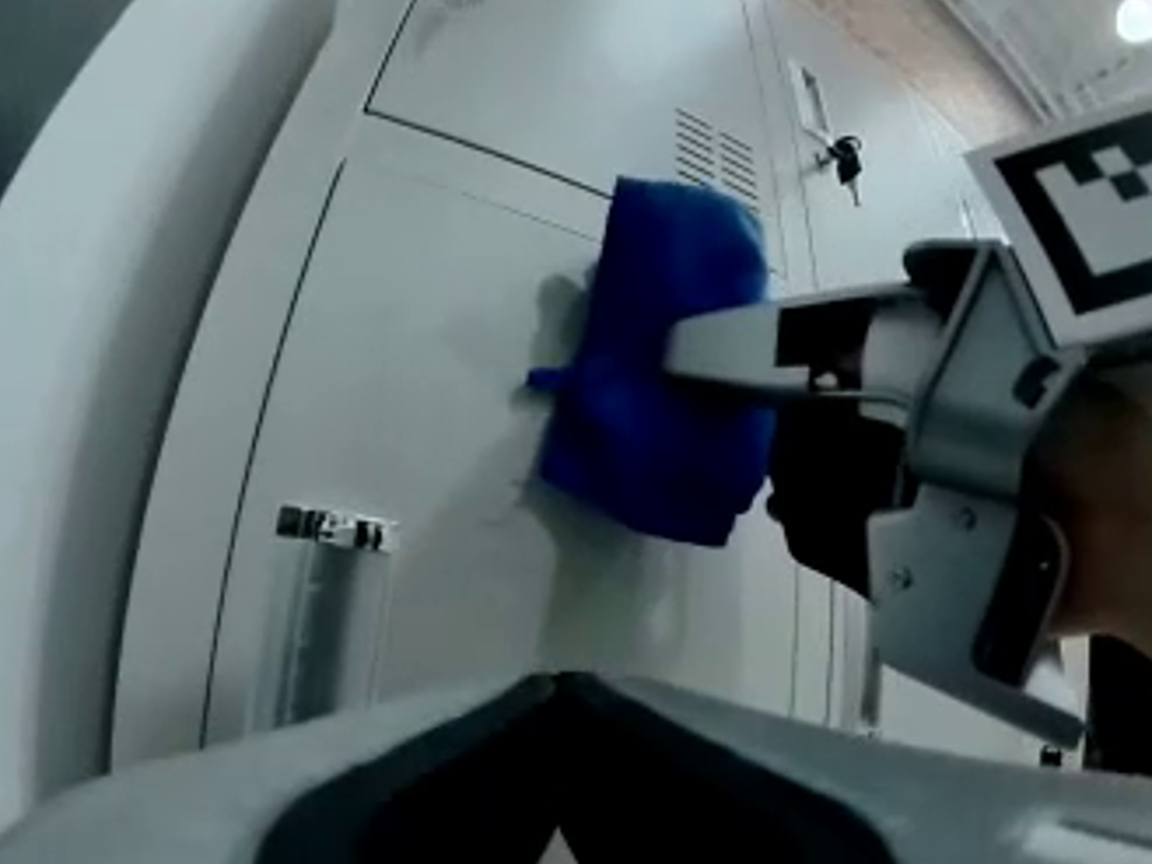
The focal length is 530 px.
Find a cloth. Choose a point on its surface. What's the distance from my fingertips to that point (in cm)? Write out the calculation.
Where the fingertips would meet: at (599, 674), depth ≈ 11.0 cm
Cloth: at (674, 459), depth ≈ 19.3 cm
Forward = object depth - fingertip depth = 19.3 - 11.0 = 8.3 cm
Right of the fingertips ≈ 3.3 cm
Down from the fingertips ≈ -4.3 cm
Straight-line distance = sqrt(forward^2 + right^2 + down^2) = sqrt(8.3^2 + 3.3^2 + (-4.3)^2) = 9.9 cm
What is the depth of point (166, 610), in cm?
14.3
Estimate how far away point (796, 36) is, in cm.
43.0
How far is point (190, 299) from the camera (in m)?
0.169
